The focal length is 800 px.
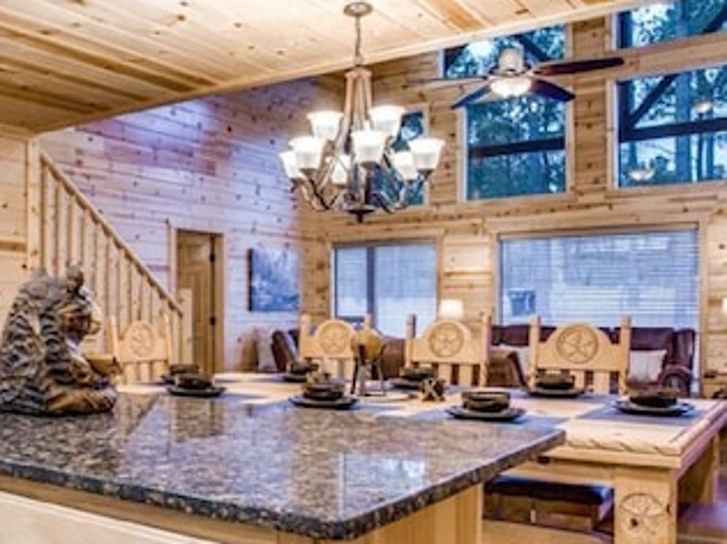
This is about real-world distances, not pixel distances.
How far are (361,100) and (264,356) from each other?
224 inches

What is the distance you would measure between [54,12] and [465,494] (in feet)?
9.26

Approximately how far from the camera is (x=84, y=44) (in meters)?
3.79

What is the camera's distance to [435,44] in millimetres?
4043

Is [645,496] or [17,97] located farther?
[17,97]

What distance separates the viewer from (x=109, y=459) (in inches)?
55.0

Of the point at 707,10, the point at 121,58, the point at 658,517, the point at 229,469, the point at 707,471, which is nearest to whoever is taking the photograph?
the point at 229,469

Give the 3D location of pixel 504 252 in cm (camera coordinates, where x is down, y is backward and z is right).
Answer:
(-22, -996, 160)

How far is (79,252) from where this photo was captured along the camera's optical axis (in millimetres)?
6017

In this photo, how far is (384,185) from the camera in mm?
4917

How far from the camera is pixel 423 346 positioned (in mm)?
4183

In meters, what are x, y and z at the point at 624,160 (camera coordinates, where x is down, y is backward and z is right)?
(-1.20, -9.45, 2.75)

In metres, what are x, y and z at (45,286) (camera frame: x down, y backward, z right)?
(0.04, -1.90, -0.79)

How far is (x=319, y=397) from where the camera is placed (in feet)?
8.54

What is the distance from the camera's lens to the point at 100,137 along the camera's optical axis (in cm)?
751

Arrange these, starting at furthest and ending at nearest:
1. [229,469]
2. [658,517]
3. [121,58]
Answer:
1. [121,58]
2. [658,517]
3. [229,469]

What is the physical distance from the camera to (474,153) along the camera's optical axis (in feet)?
33.6

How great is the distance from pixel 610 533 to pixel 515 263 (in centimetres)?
723

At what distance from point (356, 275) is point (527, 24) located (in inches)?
280

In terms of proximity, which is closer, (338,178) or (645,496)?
(645,496)

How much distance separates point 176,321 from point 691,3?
21.0 feet

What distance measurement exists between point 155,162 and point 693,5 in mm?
5867

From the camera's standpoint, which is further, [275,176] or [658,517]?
[275,176]
